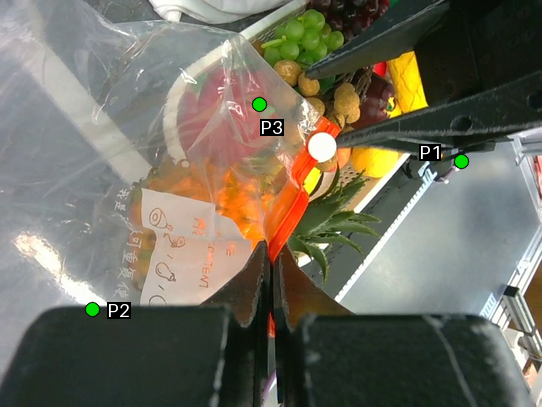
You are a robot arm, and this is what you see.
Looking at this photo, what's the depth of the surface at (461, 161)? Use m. 0.677 m.
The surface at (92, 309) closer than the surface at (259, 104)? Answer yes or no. Yes.
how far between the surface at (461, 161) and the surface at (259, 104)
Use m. 0.661 m.
